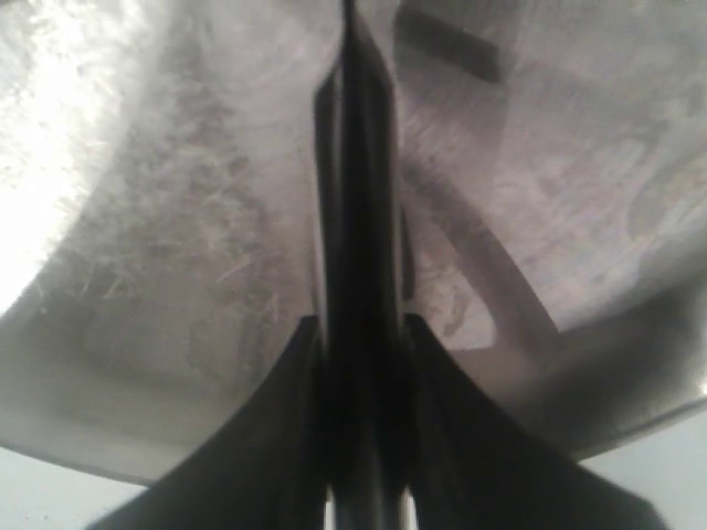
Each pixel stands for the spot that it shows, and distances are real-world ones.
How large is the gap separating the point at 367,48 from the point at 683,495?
0.150 meters

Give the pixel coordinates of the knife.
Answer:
(357,166)

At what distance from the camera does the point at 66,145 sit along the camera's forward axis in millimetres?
108

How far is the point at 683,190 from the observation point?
0.104m

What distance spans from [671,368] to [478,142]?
0.074 m

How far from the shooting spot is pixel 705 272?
113 millimetres

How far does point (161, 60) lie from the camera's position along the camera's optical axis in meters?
0.097

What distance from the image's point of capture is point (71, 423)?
15.5 centimetres

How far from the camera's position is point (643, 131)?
0.098m

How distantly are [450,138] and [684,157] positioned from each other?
4.3 centimetres

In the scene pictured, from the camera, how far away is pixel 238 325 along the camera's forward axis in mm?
130

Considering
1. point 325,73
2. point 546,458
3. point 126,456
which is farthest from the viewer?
point 126,456

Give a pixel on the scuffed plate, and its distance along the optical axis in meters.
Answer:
[166, 222], 0.116 meters

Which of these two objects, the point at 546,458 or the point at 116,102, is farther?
the point at 116,102

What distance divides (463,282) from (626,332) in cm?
3.9

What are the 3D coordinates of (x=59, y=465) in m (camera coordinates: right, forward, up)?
(-0.089, 0.167, -0.068)

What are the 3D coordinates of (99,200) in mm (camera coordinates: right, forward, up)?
(-52, 114, 9)

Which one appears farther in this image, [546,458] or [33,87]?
[33,87]

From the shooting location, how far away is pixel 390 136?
0.331 ft
